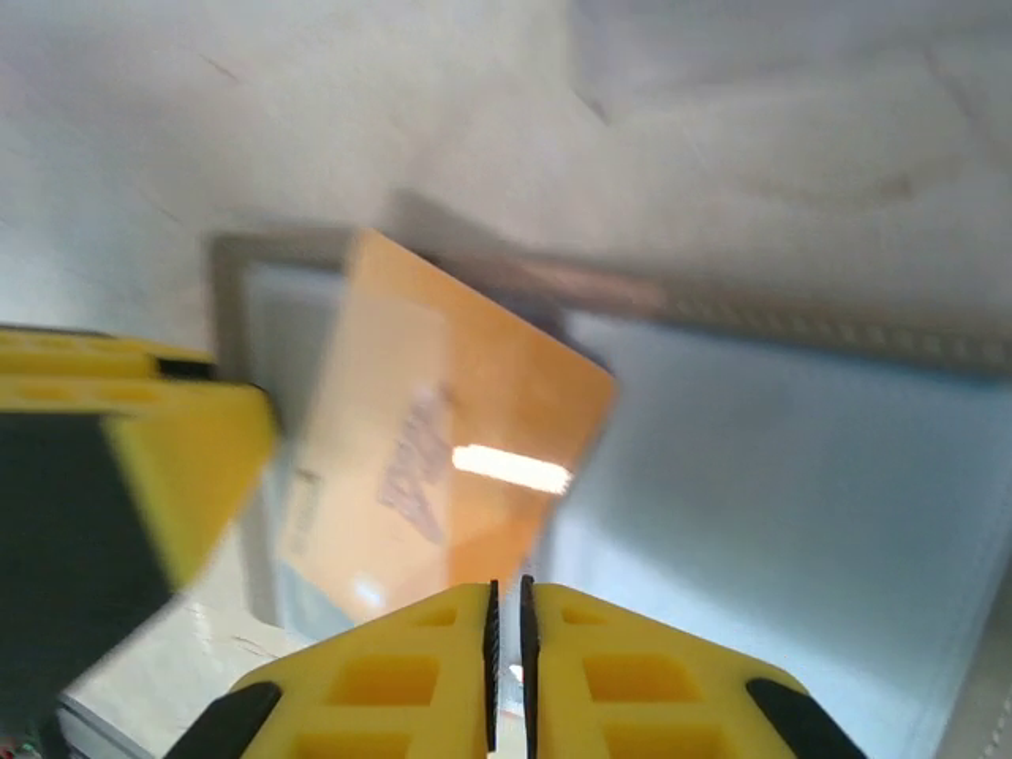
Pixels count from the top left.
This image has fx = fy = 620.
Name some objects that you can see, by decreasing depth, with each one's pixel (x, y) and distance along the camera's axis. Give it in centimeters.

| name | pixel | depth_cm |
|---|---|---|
| orange card | [445, 430] | 11.9 |
| translucent plastic sheet | [631, 54] | 9.1 |

